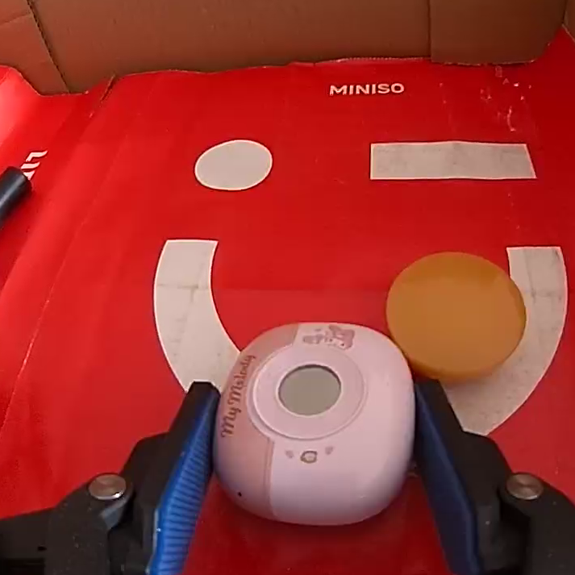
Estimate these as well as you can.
Which is horizontally closer to the image's right edge, the orange disc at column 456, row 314 or the pink round gadget?
The orange disc
After a horizontal mirror of the image, is the orange disc found to the left or right of the pink round gadget?
Left
If the photo is cropped starting at the upper edge, would the pink round gadget be removed before the orange disc?
No
If you index the photo as a matrix with rows counted from the top, does the pink round gadget sit in an earlier row than the orange disc?
No
